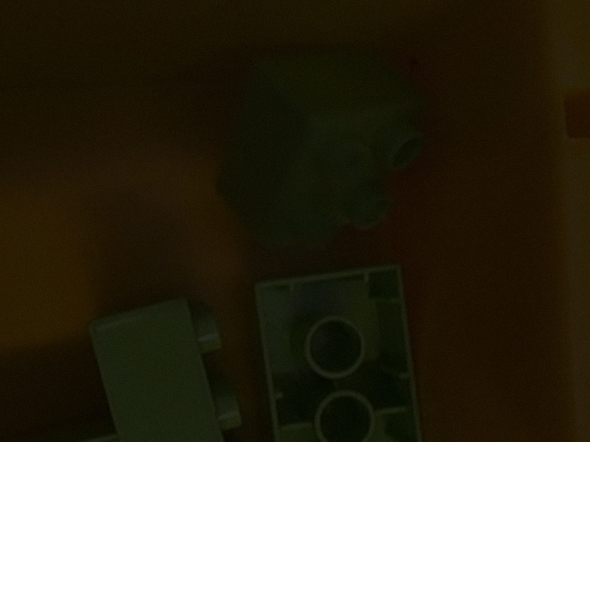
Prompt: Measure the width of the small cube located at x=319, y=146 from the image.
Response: 3.9 centimeters

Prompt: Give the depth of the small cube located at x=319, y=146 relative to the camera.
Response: 14.3 centimeters

